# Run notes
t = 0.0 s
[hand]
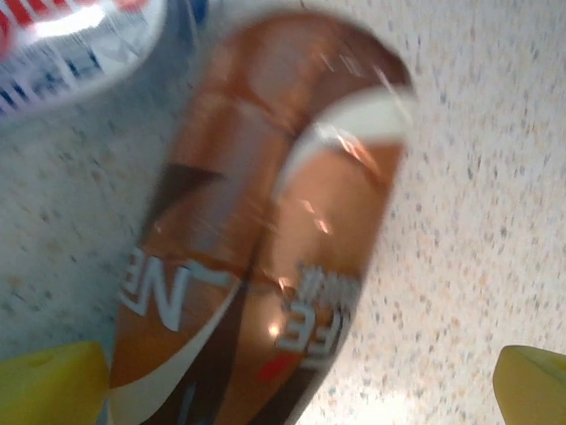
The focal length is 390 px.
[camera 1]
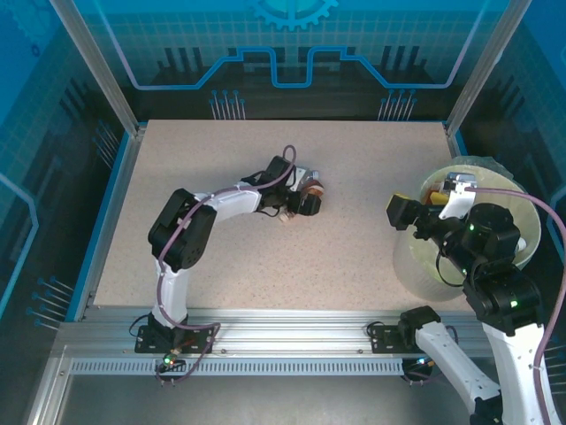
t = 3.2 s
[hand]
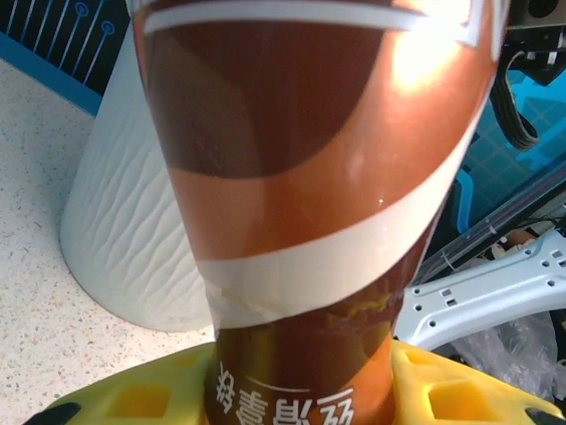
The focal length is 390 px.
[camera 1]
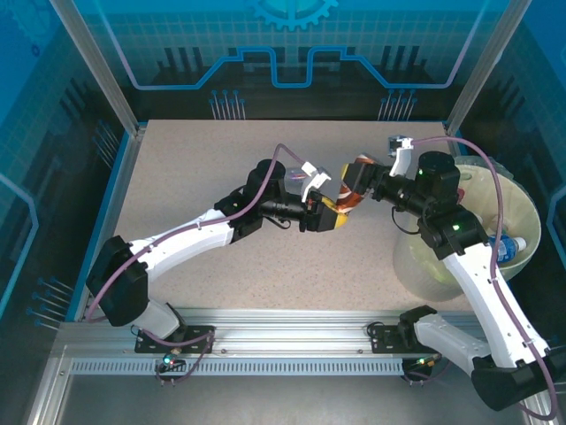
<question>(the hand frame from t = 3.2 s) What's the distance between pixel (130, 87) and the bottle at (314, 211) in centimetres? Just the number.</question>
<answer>26.1</answer>
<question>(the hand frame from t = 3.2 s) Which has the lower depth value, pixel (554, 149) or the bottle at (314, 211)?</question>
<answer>bottle at (314, 211)</answer>
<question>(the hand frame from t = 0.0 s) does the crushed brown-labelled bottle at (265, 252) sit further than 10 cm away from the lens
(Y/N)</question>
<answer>N</answer>
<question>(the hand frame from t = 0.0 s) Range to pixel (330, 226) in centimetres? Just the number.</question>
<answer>7.8</answer>
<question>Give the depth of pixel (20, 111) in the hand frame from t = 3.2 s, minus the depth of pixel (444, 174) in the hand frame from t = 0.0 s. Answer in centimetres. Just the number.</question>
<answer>29.6</answer>
